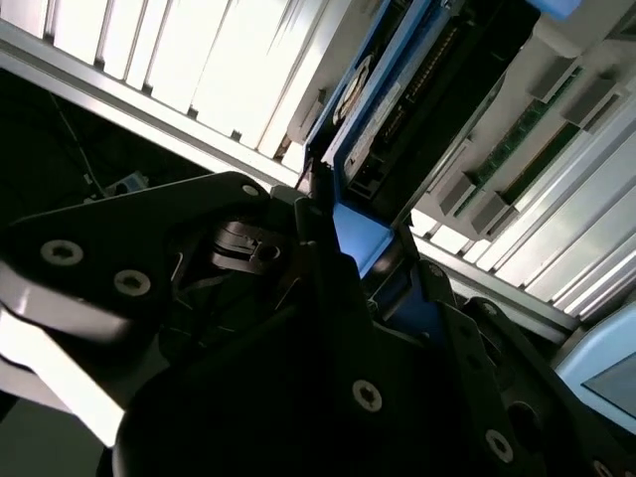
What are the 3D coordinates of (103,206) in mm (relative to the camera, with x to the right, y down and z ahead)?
(-44, -6, 80)

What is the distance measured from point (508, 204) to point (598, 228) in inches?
4.32

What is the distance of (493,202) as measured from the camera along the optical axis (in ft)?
1.098

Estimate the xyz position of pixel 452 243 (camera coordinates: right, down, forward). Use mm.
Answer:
(130, 7, 376)

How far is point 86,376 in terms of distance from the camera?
0.062 metres

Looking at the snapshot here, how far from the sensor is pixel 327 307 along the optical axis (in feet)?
0.263

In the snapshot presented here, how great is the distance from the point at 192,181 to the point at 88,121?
50.17 inches

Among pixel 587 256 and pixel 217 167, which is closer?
pixel 217 167

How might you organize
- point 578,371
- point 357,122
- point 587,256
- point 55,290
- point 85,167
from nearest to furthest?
point 55,290 → point 357,122 → point 587,256 → point 578,371 → point 85,167

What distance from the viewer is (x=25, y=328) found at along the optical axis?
0.064 metres

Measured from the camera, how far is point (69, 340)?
6.5 cm

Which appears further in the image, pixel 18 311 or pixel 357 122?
pixel 357 122

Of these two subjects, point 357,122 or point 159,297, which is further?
point 357,122

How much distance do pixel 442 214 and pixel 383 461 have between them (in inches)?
12.21

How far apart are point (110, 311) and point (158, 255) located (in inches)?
0.63

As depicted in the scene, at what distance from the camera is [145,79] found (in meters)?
0.312

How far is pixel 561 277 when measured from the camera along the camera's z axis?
0.390 metres

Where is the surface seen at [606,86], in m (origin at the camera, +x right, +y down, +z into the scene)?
(0.206, -0.106, 0.277)

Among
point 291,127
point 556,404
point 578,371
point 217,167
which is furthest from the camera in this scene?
point 578,371

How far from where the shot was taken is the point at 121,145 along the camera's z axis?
118.5 centimetres

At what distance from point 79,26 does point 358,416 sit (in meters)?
0.351

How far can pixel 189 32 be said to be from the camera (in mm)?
293

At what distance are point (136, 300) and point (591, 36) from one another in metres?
0.345
